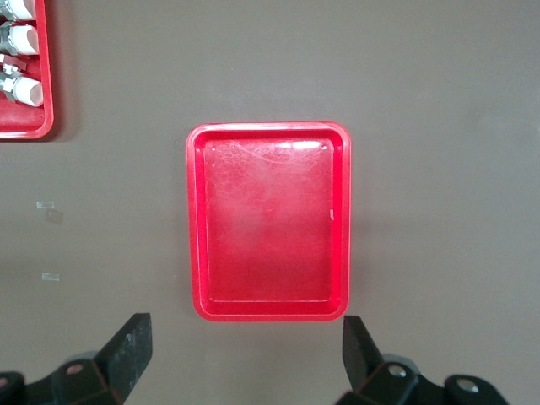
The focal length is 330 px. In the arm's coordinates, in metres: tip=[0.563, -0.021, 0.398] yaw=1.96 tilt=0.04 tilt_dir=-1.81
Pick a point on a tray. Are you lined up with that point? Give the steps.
Tray: pixel (266, 228)
Going straight down, the gripper lands at: (272, 217)
Gap right in the image ~ -0.011 m
Gap up in the image ~ -0.018 m
Image right, in the arm's axes = (cos(yaw), sin(yaw)) = (cos(1.96), sin(1.96)) = (-0.379, 0.925)
Image up, in the arm's axes = (-sin(yaw), cos(yaw)) = (-0.925, -0.379)
Move = gap right * image right + gap up * image up = -0.011 * (-0.379, 0.925) + (-0.018) * (-0.925, -0.379) = (0.021, -0.003) m
New position = tip + move = (0.563, -0.021) + (0.021, -0.003) = (0.584, -0.024) m
Distance to move = sqrt(0.021**2 + (-0.003)**2) = 0.021 m
Lined up (within 0.02 m)? 0.021 >= 0.02, so no
